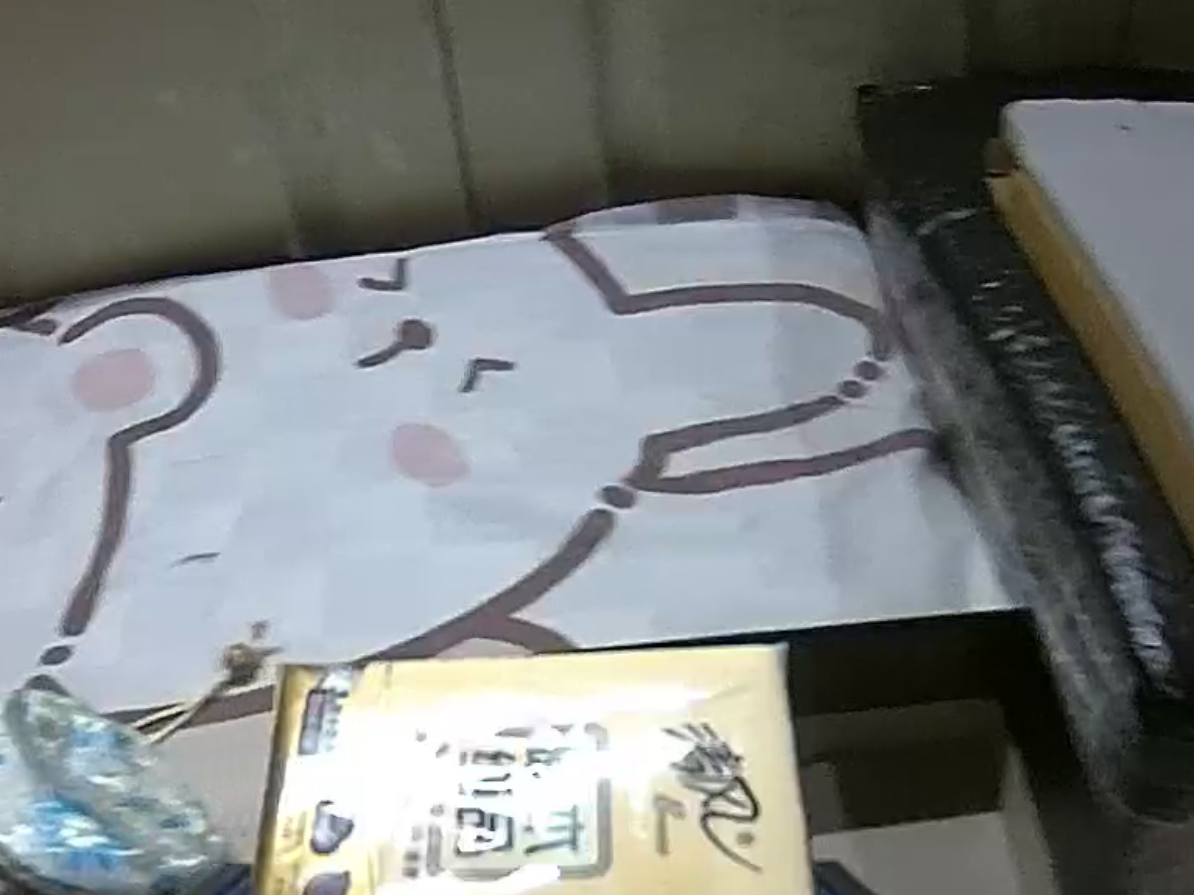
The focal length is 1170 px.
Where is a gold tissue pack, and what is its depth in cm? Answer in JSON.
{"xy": [531, 828], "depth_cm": 13.3}
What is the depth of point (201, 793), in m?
0.380
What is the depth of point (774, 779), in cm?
13.6
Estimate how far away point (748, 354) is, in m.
0.490
